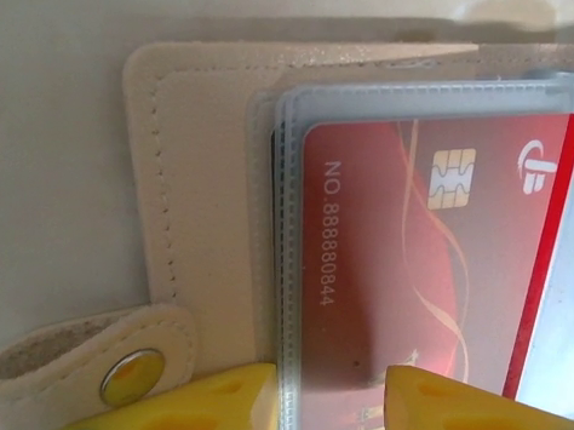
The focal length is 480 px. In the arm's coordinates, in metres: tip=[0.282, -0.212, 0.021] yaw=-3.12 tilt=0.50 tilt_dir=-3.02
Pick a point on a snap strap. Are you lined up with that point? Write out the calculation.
Snap strap: pixel (92, 366)
Going straight down, the gripper lands at: (330, 386)
Error right in the image ≈ -0.040 m
Error up in the image ≈ 0.019 m
Image right, in the arm's axes = (cos(yaw), sin(yaw)) = (cos(-3.12), sin(-3.12)) = (-1.000, -0.022)
Image up, in the arm's axes = (-sin(yaw), cos(yaw)) = (0.022, -1.000)
Move = error right · image right + error up · image up = -0.040 · (-1.000, -0.022) + 0.019 · (0.022, -1.000) = (0.040, -0.018) m
Goal = tip + move = (0.282, -0.212) + (0.040, -0.018) = (0.322, -0.230) m
Length of the move = √(0.040² + (-0.018)²) = 0.044 m
Lined up (within 0.02 m)? 0.044 ≥ 0.02, so no
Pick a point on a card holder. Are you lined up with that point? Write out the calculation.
Card holder: pixel (207, 221)
Going straight down, the gripper lands at: (330, 386)
Error right in the image ≈ -0.019 m
Error up in the image ≈ 0.037 m
Image right, in the arm's axes = (cos(yaw), sin(yaw)) = (cos(-3.12), sin(-3.12)) = (-1.000, -0.022)
Image up, in the arm's axes = (-sin(yaw), cos(yaw)) = (0.022, -1.000)
Move = error right · image right + error up · image up = -0.019 · (-1.000, -0.022) + 0.037 · (0.022, -1.000) = (0.020, -0.037) m
Goal = tip + move = (0.282, -0.212) + (0.020, -0.037) = (0.302, -0.249) m
Length of the move = √(0.020² + (-0.037)²) = 0.042 m
Lined up (within 0.02 m)? 0.042 ≥ 0.02, so no
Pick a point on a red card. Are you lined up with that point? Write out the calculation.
Red card: pixel (431, 269)
Going straight down, the gripper lands at: (330, 386)
Error right in the image ≈ 0.019 m
Error up in the image ≈ 0.023 m
Image right, in the arm's axes = (cos(yaw), sin(yaw)) = (cos(-3.12), sin(-3.12)) = (-1.000, -0.022)
Image up, in the arm's axes = (-sin(yaw), cos(yaw)) = (0.022, -1.000)
Move = error right · image right + error up · image up = 0.019 · (-1.000, -0.022) + 0.023 · (0.022, -1.000) = (-0.018, -0.023) m
Goal = tip + move = (0.282, -0.212) + (-0.018, -0.023) = (0.264, -0.235) m
Length of the move = √((-0.018)² + (-0.023)²) = 0.029 m
Lined up (within 0.02 m)? 0.029 ≥ 0.02, so no
